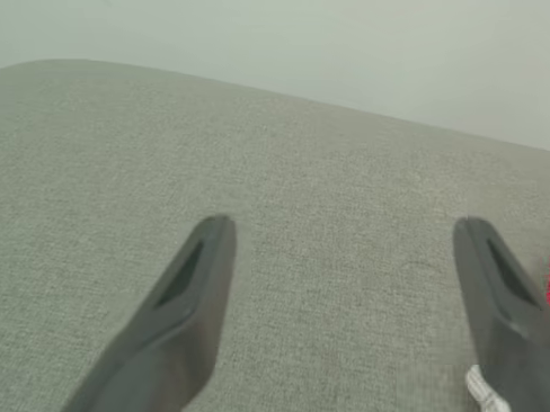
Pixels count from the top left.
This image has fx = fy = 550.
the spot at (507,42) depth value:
24.8 in.
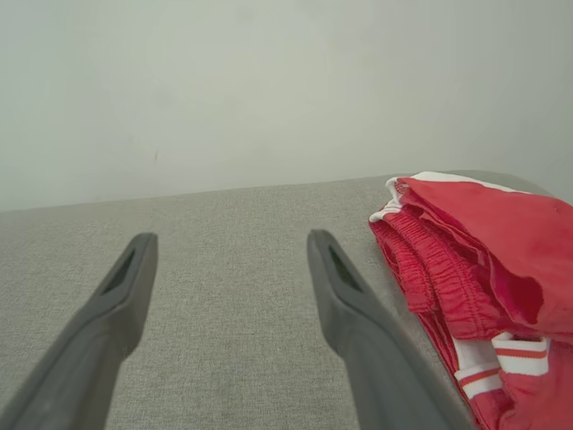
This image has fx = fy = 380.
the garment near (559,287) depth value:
7.5 in.
